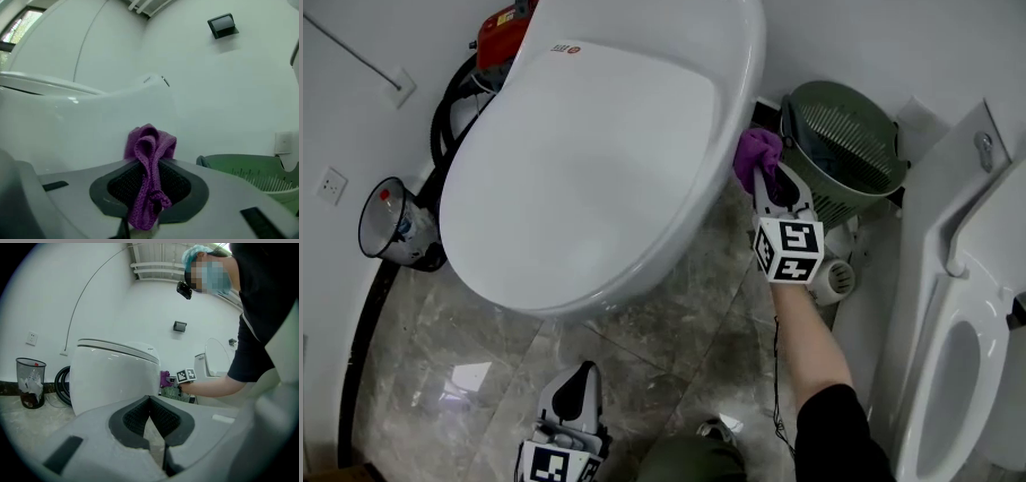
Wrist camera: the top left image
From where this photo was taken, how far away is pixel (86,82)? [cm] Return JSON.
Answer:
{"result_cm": 75.8}
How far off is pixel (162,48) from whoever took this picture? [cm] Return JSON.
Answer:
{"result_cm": 76.9}
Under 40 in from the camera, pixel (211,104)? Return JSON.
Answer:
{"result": true}
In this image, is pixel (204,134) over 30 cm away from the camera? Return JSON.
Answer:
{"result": true}
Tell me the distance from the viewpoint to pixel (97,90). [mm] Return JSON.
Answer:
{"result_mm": 839}
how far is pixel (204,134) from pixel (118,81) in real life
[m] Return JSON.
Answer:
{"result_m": 1.047}
